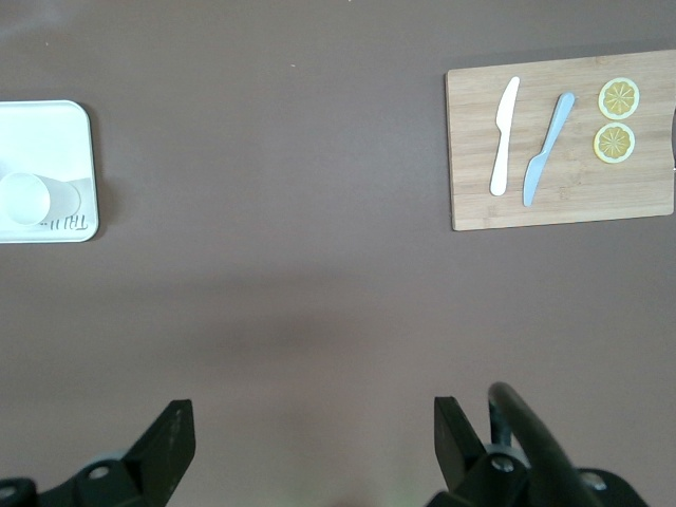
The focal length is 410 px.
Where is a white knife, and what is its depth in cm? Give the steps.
Position in the image: (505, 110)
Edges: (496, 194), (510, 79)
Size in the image = √((510 − 496)² + (194 − 79)²) = 116 px
Physical size ≈ 17.0 cm
Distance = focal length × physical size ÷ size in the image = 410 × 17.0 ÷ 116 = 60.1 cm
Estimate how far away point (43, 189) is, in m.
0.573
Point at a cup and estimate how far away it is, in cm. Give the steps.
Position in the image: (34, 200)
Edges: (40, 175), (40, 222)
Size in the image = 222 − 175 = 47 px
Physical size ≈ 6.6 cm
Distance = focal length × physical size ÷ size in the image = 410 × 6.6 ÷ 47 = 57.6 cm
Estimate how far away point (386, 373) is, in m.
0.671
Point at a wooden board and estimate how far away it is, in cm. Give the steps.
Position in the image: (581, 189)
Edges: (558, 60), (570, 221)
Size in the image = √((570 − 558)² + (221 − 60)²) = 161 px
Physical size ≈ 23.9 cm
Distance = focal length × physical size ÷ size in the image = 410 × 23.9 ÷ 161 = 60.9 cm
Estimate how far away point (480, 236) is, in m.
0.640
